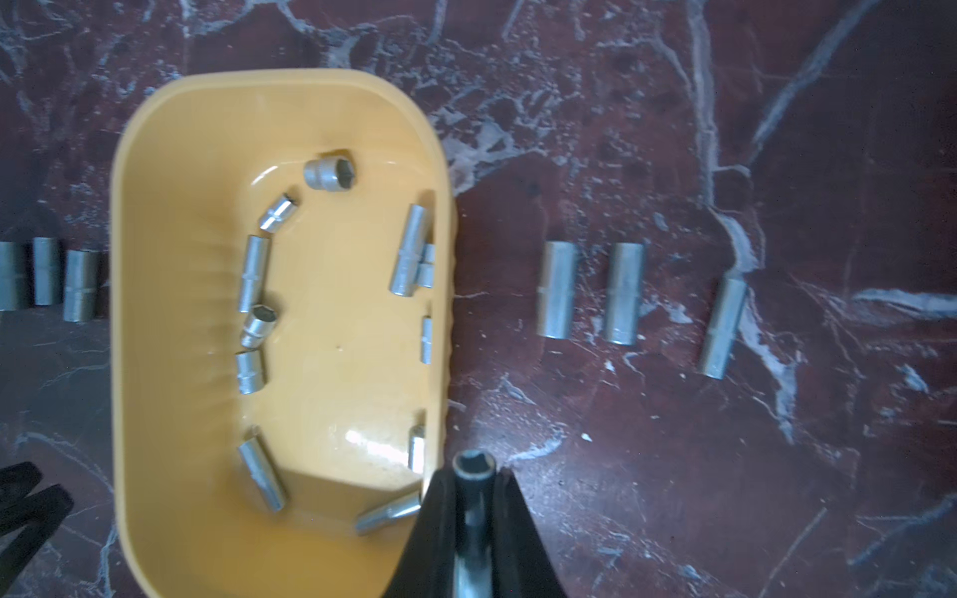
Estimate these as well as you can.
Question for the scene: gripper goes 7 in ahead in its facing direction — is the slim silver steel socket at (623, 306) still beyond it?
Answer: no
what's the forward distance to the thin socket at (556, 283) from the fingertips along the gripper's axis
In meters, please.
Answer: 0.094 m
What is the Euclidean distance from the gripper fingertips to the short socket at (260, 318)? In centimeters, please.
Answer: 17.4 cm
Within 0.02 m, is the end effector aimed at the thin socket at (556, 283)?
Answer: no
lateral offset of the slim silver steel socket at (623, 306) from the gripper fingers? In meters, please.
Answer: 0.076 m right
